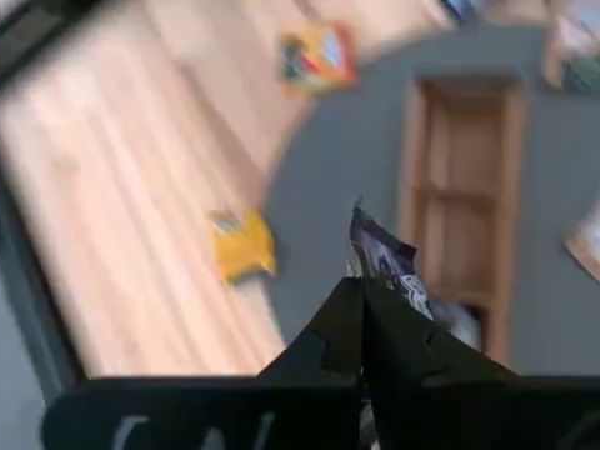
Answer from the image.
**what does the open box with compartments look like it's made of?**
wood, or maybe cardboard

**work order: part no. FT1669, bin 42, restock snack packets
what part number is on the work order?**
FT1669

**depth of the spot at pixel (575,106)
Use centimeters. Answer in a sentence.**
I'd estimate 30.9 centimetres.

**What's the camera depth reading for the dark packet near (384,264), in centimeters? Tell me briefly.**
Roughly 11.9 centimetres from the viewpoint.

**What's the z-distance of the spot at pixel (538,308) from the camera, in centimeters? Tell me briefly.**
Looks like 30.5 centimetres.

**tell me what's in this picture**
a blurry view from above shows a black gripper with a packet at its tips, over a grey rounded surface with an open divided box, with more colourful packets scattered around and a light wood-look surface beside it.

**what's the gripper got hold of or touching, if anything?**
it seems to be gripping a dark, shiny packet with some pale lettering.

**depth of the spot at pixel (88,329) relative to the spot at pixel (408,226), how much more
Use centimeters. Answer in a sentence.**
I'd say 14.6 centimetres.

